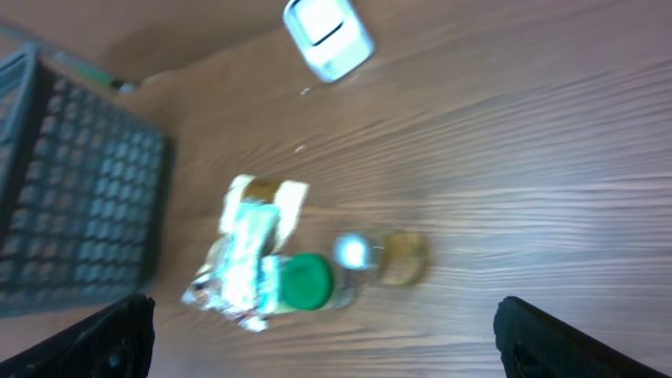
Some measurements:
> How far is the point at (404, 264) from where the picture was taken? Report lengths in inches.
13.9 inches
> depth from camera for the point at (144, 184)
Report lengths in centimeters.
65.3 centimeters
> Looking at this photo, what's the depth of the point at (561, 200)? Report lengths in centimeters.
35.9 centimeters
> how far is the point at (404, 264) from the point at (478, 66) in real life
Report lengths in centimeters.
28.0 centimeters
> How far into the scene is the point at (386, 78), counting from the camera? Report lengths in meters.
0.510 meters
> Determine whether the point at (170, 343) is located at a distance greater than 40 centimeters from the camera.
yep
